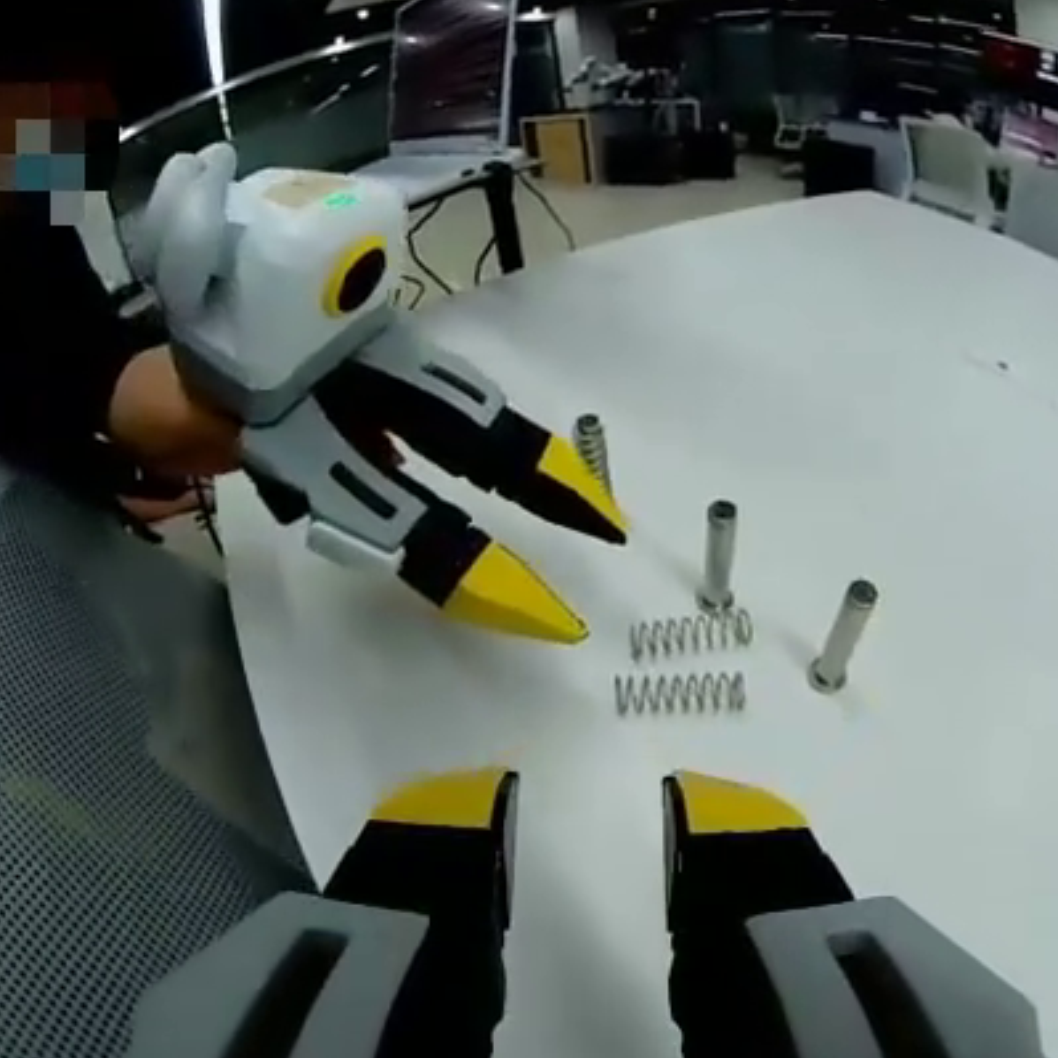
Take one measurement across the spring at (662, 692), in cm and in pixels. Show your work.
Actual span ~ 5.3 cm
Endpoints: (616, 694), (743, 691)
Span in pixels = sqrt((743 - 616)**2 + (694 - 691)**2) = 127 px
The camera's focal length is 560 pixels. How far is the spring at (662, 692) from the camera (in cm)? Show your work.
Distance = focal length * actual span / span in pixels = 560 * 5.3 / 127 = 23.4 cm
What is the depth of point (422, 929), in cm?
5.5
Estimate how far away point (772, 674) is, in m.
0.22
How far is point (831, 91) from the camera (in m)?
3.20
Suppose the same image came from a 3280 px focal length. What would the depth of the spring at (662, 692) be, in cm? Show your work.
Distance = focal length * actual span / span in pixels = 3280 * 5.3 / 127 = 136.9 cm
